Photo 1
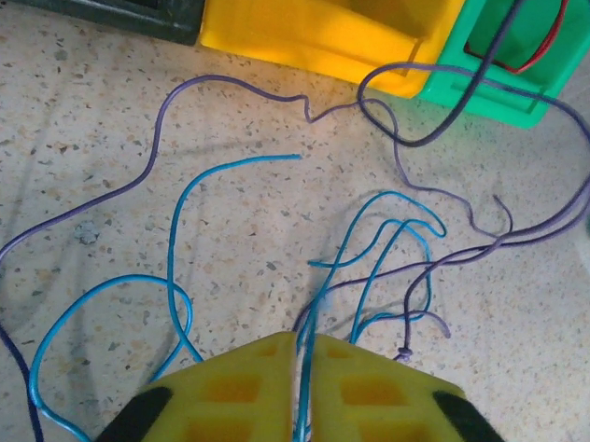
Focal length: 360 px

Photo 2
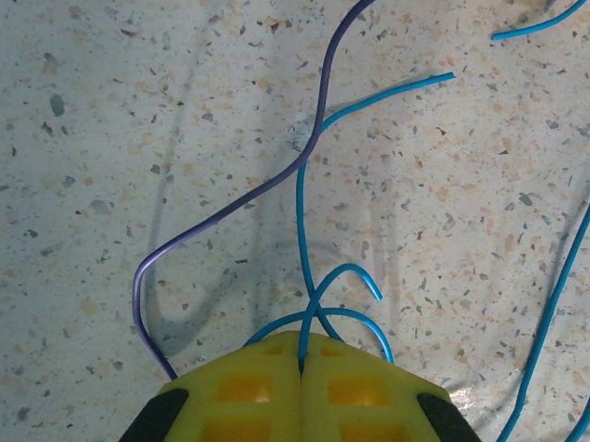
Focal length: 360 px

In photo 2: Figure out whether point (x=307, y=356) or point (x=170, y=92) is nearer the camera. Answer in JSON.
{"estimate": "point (x=307, y=356)"}
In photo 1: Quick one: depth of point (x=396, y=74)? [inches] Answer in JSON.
{"estimate_in": 7.2}
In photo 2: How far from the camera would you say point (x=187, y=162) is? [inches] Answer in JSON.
{"estimate_in": 3.8}
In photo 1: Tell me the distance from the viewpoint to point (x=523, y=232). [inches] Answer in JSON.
{"estimate_in": 10.2}
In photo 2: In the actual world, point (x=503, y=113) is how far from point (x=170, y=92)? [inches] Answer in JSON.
{"estimate_in": 3.9}
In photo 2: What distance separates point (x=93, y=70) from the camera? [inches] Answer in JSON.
{"estimate_in": 3.7}
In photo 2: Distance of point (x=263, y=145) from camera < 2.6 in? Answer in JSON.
{"estimate": false}
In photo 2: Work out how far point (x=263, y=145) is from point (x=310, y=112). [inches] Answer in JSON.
{"estimate_in": 0.6}
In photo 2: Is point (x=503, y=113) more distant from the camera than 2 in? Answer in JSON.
{"estimate": true}
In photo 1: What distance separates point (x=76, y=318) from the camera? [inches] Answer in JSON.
{"estimate_in": 4.7}
